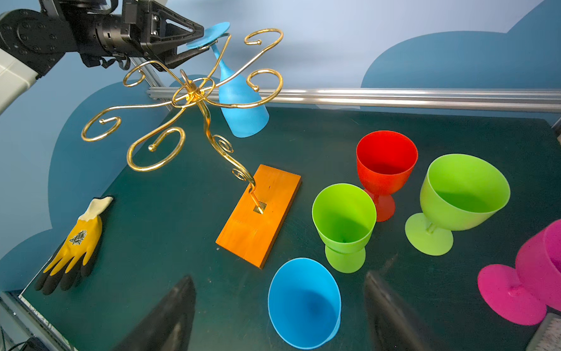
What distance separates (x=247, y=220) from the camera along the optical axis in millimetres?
497

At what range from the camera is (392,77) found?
20.66 inches

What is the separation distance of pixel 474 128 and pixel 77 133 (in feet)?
3.705

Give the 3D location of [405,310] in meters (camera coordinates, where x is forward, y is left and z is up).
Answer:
(0.075, -0.042, -0.042)

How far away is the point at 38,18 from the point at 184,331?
1.326 feet

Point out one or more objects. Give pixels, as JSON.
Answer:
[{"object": "blue wine glass", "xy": [243, 121]}, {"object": "gold wire wine glass rack", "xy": [258, 219]}]

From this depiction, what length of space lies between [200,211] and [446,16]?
665mm

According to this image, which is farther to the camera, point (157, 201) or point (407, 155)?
point (157, 201)

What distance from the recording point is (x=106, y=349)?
433mm

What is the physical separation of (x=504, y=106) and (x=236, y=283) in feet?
2.140

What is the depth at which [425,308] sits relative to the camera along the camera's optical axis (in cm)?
35.6

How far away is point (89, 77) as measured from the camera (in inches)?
26.35

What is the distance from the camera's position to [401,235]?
0.422 m

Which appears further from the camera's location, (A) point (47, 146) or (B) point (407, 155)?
(A) point (47, 146)

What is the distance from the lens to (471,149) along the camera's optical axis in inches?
18.95

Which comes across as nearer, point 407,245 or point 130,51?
point 130,51

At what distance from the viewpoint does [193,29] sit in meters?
0.328

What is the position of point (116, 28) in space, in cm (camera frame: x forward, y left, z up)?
(28.9, 23.7, 19.7)
